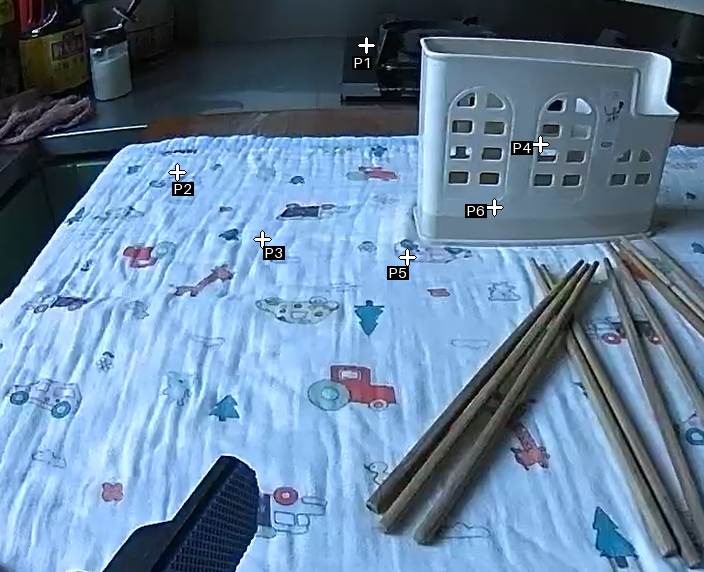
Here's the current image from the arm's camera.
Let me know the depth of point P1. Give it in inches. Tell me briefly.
About 42.0 in.
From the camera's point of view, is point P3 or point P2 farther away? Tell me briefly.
I think point P2.
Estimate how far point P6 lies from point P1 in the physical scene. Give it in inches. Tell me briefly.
Straight line: 29.7 in.
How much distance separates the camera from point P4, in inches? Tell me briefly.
About 15.6 in.
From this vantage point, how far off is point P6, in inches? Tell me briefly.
The camera is 16.8 in from point P6.
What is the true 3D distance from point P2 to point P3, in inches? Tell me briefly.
Roughly 7.0 in in a straight line.
